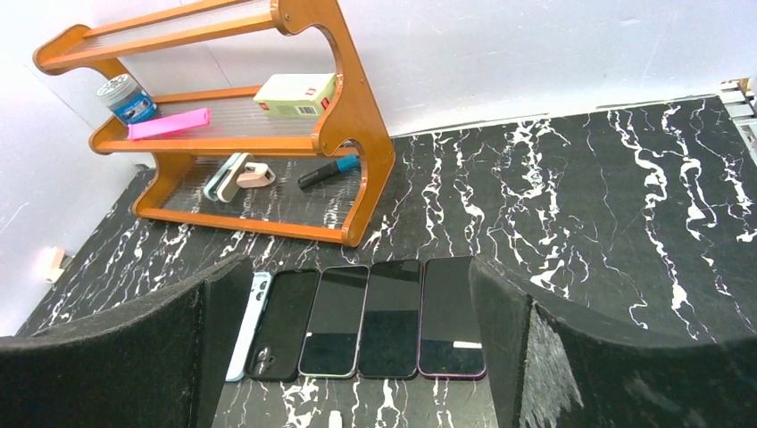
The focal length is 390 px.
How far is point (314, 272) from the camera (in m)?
0.543
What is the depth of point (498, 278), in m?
0.116
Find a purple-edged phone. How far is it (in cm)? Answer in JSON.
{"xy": [450, 354], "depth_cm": 41.1}
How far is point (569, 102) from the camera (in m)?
0.588
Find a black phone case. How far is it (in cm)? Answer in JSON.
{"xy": [282, 325], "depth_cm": 50.2}
